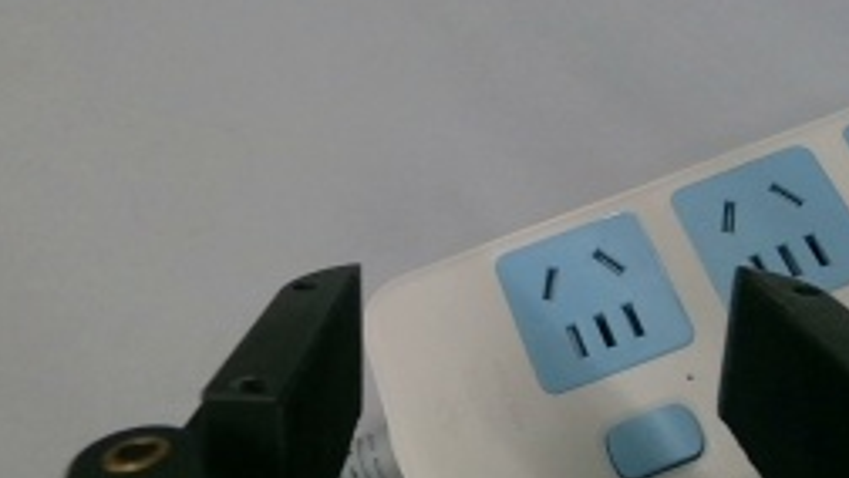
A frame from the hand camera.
1. 1 inch of clearance, enough for the small rounded blue switch? Answer yes or no.
yes
2. Depth to the strip, please. I need it in inches. Roughly is fine.
Close to 6 inches.
